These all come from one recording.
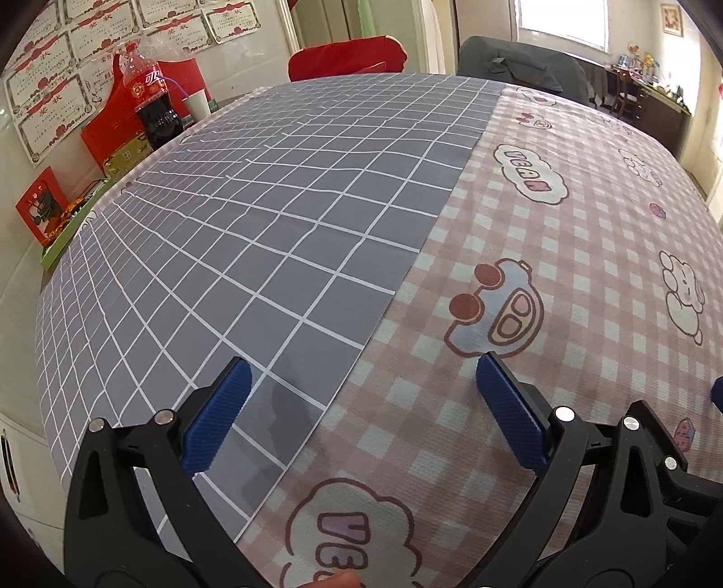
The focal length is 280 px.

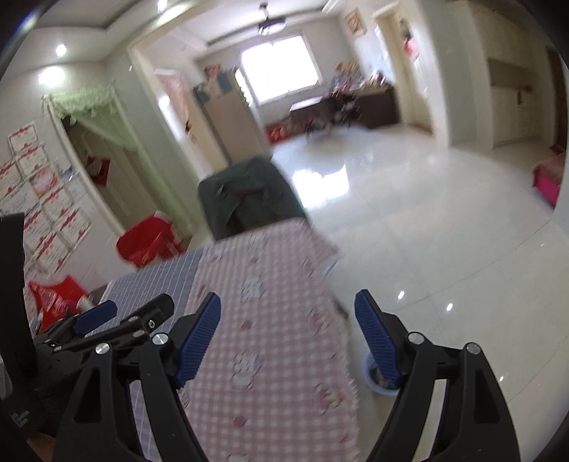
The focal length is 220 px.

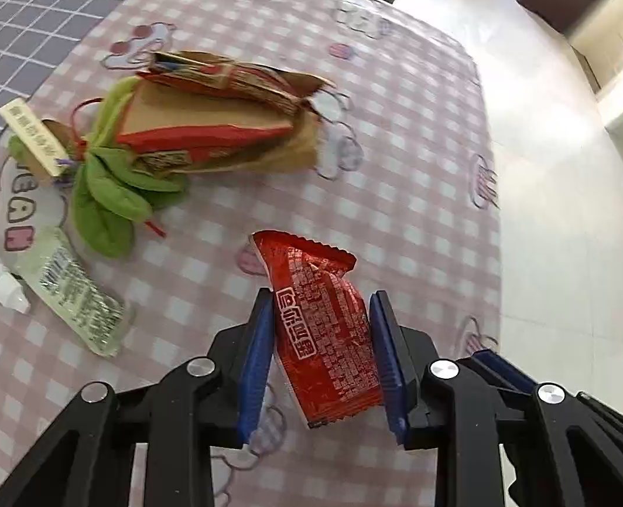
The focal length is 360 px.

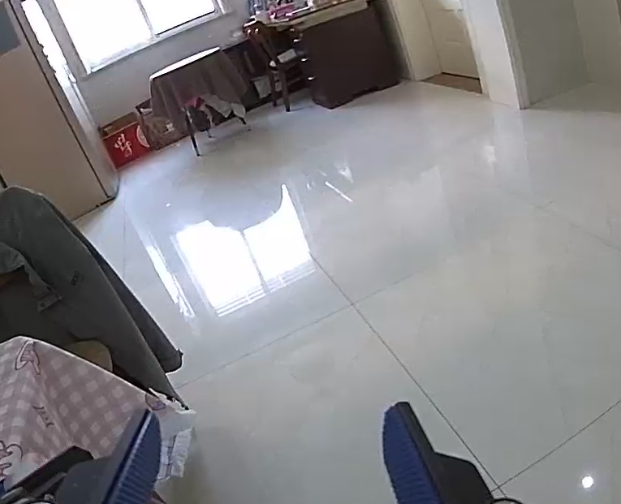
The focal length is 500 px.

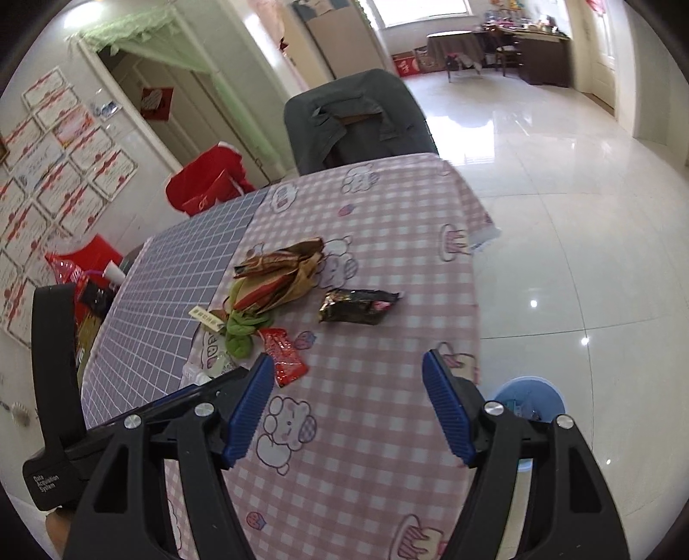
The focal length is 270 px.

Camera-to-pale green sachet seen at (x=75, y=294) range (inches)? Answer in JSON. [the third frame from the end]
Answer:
{"answer_in": 6.3}
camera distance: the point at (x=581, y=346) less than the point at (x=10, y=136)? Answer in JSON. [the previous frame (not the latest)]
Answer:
{"answer": true}
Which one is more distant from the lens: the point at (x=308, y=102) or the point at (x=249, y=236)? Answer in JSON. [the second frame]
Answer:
{"answer": "point at (x=308, y=102)"}
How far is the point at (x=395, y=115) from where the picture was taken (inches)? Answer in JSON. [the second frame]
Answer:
{"answer_in": 118.9}
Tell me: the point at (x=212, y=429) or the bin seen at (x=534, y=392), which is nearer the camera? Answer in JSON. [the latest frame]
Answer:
{"answer": "point at (x=212, y=429)"}
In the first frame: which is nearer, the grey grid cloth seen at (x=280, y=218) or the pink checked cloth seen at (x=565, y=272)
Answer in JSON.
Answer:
{"answer": "pink checked cloth"}
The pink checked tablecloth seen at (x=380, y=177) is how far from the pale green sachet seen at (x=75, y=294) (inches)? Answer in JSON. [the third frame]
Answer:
{"answer_in": 8.1}
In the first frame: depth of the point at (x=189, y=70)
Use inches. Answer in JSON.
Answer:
{"answer_in": 20.7}
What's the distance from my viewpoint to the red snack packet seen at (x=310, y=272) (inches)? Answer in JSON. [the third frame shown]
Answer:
{"answer_in": 4.5}
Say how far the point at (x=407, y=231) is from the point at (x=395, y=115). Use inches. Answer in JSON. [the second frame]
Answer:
{"answer_in": 112.2}
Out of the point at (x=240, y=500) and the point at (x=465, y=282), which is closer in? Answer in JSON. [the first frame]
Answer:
{"answer": "point at (x=240, y=500)"}
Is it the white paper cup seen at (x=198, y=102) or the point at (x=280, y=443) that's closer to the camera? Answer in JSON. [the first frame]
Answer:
{"answer": "point at (x=280, y=443)"}
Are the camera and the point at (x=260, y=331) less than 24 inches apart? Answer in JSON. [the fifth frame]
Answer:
{"answer": true}
